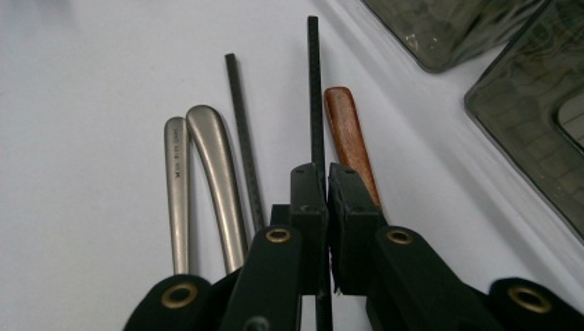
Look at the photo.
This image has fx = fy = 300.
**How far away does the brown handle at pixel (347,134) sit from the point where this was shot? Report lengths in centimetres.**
15.4 centimeters

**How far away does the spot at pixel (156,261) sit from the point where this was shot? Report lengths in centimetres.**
13.5 centimeters

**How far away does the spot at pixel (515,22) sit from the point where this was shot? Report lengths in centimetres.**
16.7 centimeters

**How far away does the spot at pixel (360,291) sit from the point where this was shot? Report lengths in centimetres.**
7.6 centimeters

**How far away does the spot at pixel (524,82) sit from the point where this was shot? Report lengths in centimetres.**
12.9 centimeters

